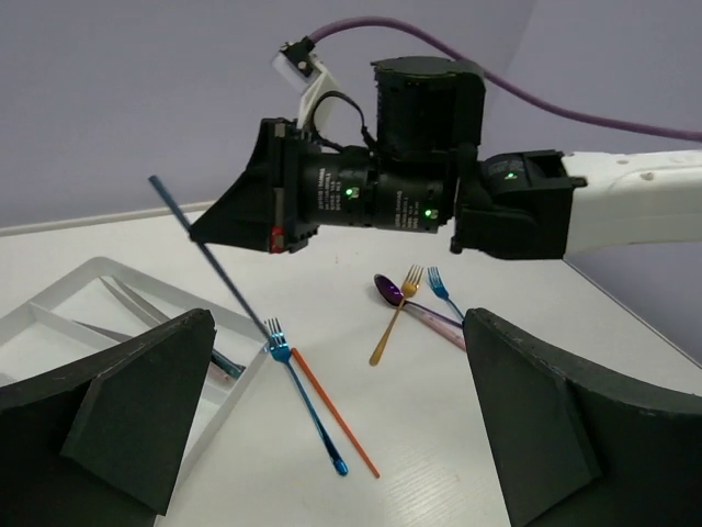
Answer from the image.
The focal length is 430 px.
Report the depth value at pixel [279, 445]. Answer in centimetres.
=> Approximately 45.8 centimetres.
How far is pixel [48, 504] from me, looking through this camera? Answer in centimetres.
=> Around 7.3 centimetres.
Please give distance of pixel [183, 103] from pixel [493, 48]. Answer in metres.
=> Close to 0.632 metres.
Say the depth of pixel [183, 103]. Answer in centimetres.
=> It's about 65.6 centimetres away.
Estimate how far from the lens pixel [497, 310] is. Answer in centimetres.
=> Its depth is about 70.0 centimetres.
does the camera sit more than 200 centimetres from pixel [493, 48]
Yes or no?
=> No
